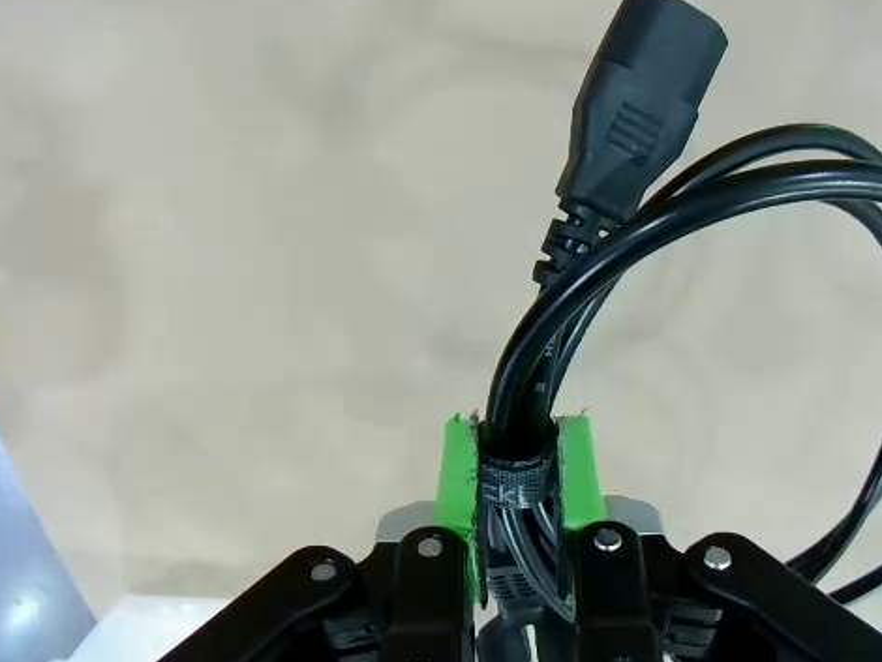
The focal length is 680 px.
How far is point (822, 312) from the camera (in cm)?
32.1
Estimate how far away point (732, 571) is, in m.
0.095
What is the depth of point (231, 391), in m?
0.335
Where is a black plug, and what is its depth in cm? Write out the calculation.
Location: (638, 100)
Endpoints: (575, 259), (680, 0)
Span in pixels = √((680 − 575)² + (259 − 0)²) = 279 px
Real span ≈ 5.3 cm
Depth = focal length × real span / span in pixels = 680 × 5.3 / 279 = 12.9 cm
